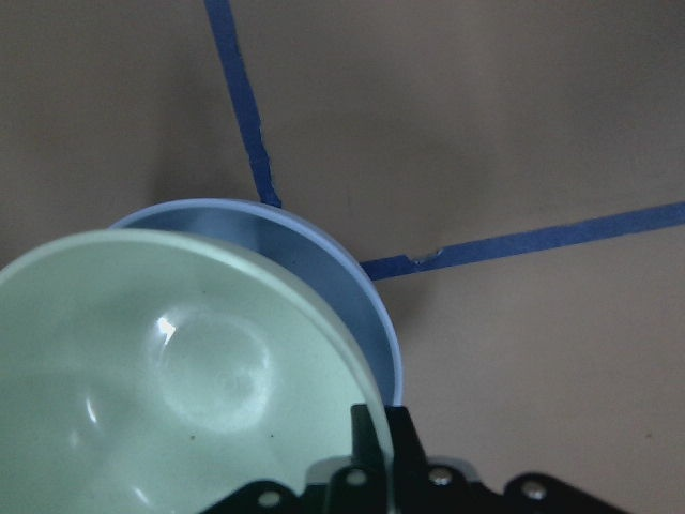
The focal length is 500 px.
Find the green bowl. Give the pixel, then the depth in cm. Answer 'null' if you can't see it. x=182, y=375, 20 cm
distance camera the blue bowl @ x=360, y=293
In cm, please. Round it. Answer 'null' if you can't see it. 22 cm.
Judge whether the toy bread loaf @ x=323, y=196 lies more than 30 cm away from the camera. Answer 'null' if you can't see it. null
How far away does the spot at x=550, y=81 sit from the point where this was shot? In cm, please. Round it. 20 cm.
